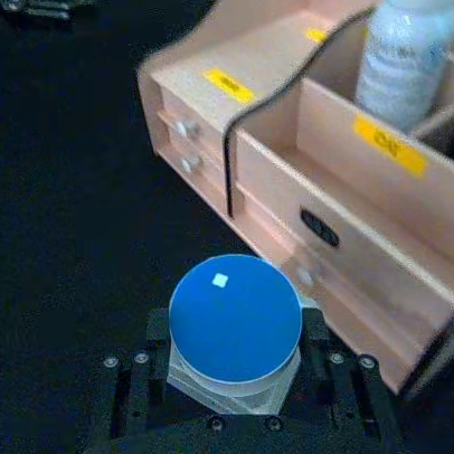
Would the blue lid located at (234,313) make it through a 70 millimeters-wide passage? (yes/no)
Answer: yes
